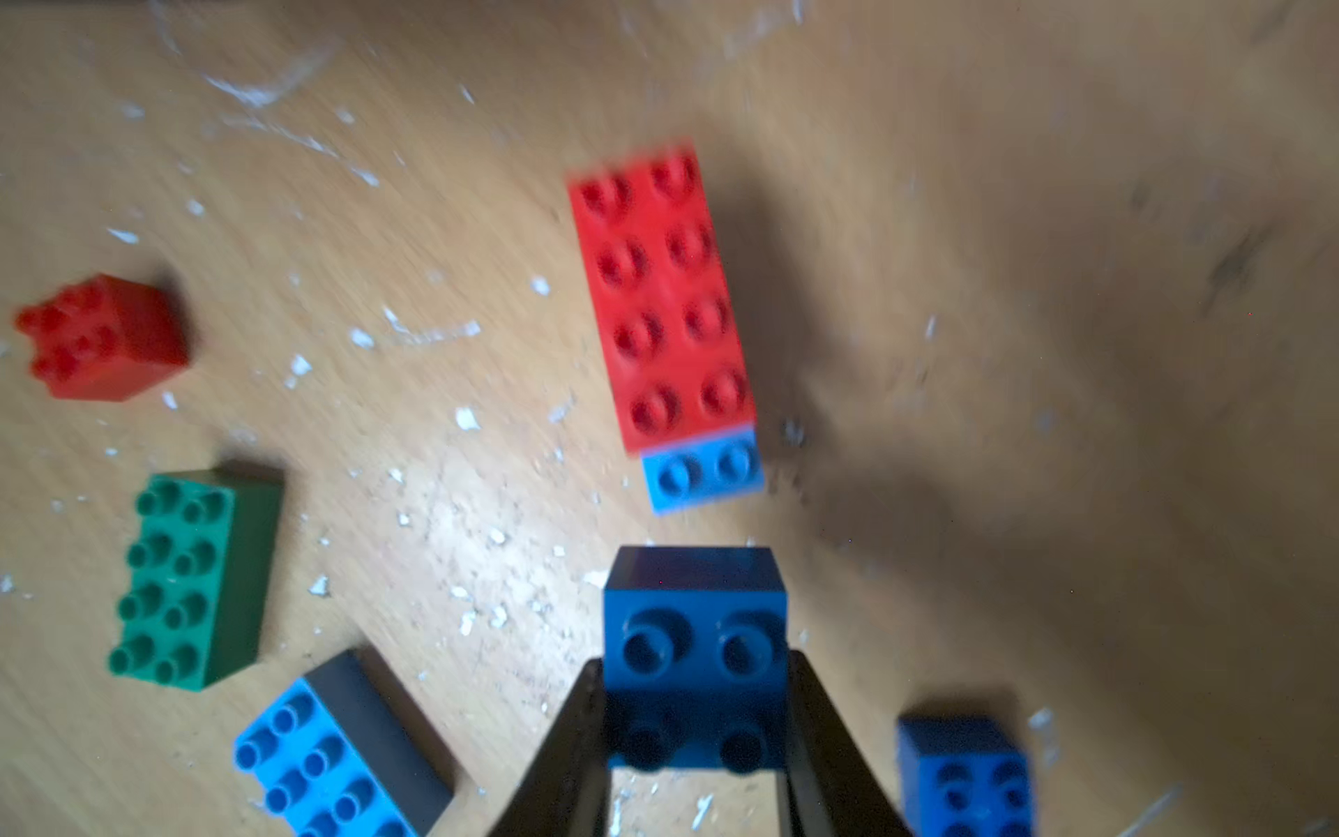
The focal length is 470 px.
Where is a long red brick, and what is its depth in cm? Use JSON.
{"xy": [664, 298], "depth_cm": 10.8}
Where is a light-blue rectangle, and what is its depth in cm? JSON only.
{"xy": [333, 754], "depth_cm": 15.0}
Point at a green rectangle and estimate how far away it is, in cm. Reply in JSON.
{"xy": [193, 580], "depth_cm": 15.9}
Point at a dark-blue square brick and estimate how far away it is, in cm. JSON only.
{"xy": [695, 638], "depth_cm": 8.2}
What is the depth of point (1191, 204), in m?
0.15
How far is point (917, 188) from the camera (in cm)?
16.0
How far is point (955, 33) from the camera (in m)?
0.16
